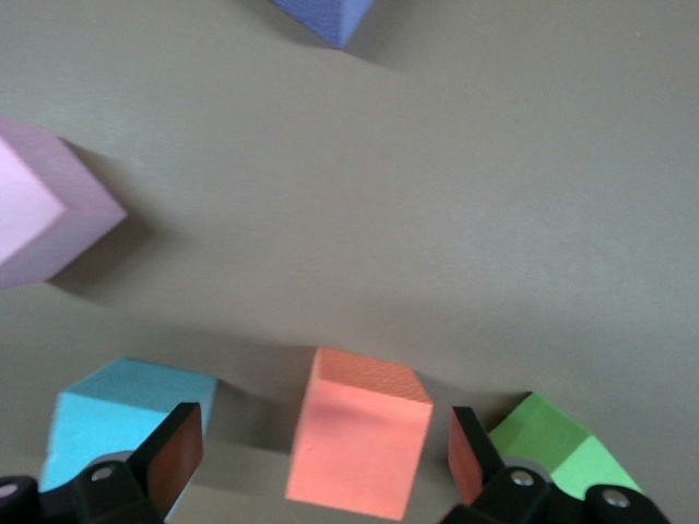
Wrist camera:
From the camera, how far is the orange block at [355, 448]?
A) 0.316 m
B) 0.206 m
B)
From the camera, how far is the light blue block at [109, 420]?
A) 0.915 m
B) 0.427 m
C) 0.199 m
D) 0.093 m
C)
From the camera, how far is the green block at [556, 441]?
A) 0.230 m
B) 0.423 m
A)
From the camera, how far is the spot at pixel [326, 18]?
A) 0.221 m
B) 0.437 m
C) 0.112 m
A)
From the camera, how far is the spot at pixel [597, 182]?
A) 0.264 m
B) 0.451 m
A)
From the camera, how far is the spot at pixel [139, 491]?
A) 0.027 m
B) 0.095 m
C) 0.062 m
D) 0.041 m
B)
